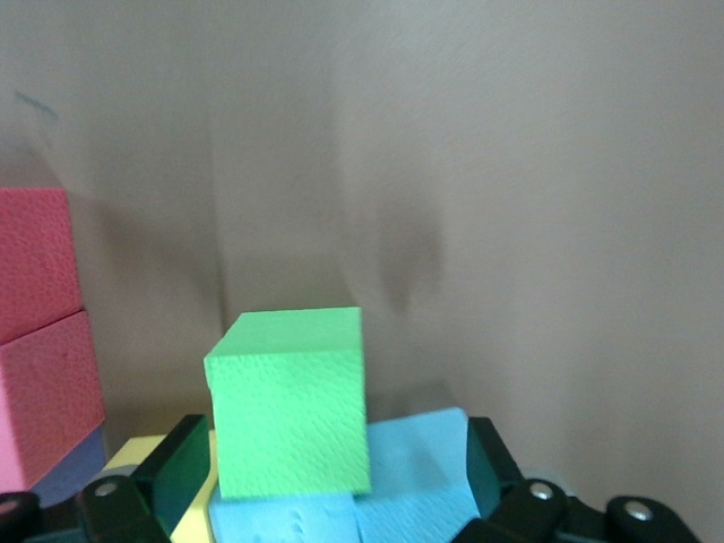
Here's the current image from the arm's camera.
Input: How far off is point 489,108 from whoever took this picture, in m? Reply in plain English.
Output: Roughly 0.206 m.
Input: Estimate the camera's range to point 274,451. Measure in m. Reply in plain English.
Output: Somewhere near 0.164 m.
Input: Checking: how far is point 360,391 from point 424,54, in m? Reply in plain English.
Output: Straight line: 0.153 m.
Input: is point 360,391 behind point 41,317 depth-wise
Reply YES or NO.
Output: NO.
